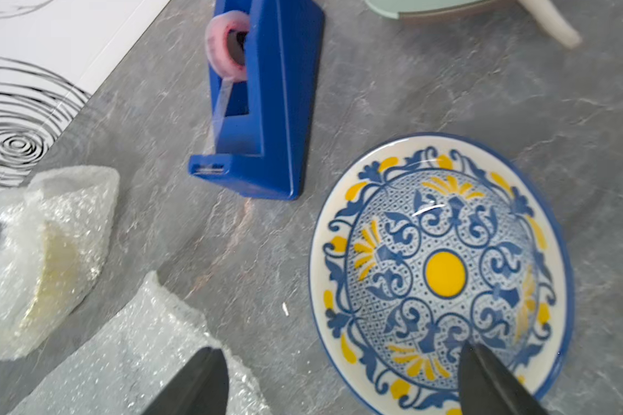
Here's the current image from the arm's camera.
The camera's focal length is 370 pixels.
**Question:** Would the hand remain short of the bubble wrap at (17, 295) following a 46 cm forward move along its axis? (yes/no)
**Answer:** No

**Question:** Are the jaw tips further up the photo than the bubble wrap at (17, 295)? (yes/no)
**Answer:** No

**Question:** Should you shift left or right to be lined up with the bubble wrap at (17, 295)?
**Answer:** Left

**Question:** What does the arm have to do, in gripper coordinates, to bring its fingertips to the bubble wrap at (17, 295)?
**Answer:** Left: 31.2 cm / down: 18.3 cm / forward: 19.3 cm

